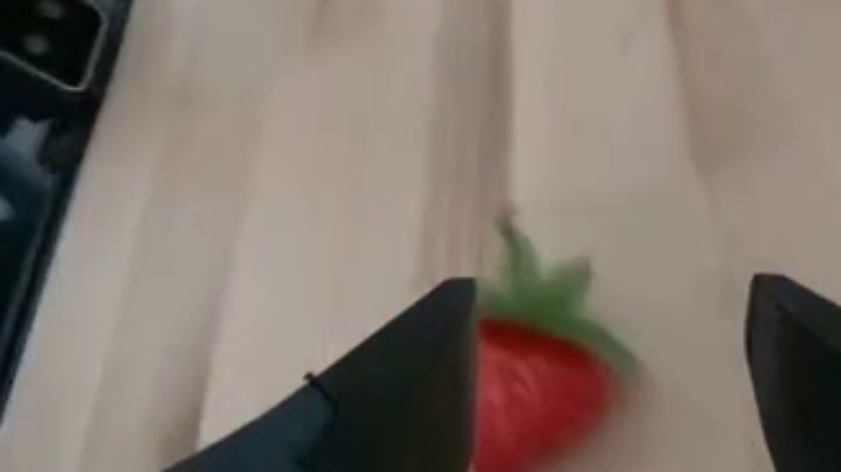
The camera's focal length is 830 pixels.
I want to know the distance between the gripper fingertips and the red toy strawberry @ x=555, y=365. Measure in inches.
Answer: 1.5
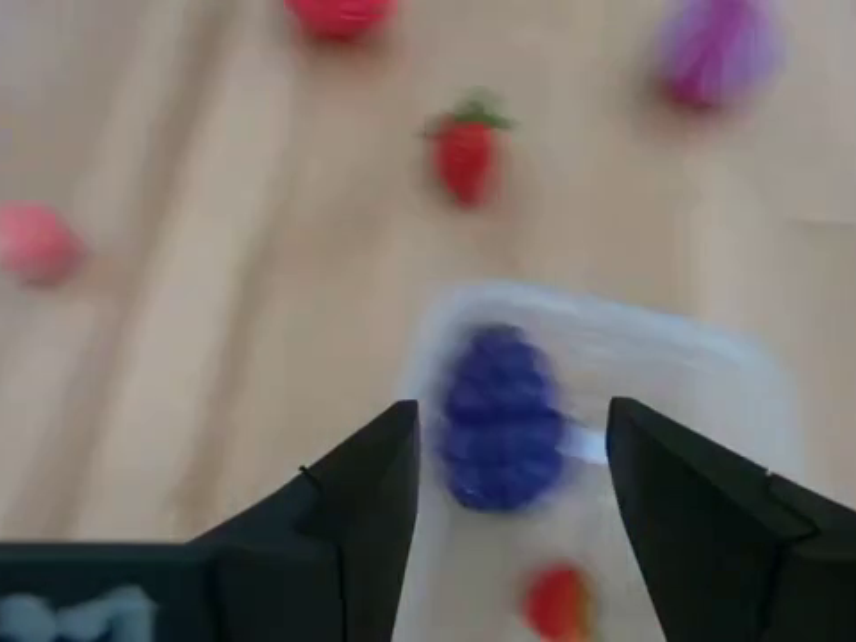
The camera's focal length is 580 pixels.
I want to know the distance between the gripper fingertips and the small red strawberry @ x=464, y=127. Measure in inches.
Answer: 6.6
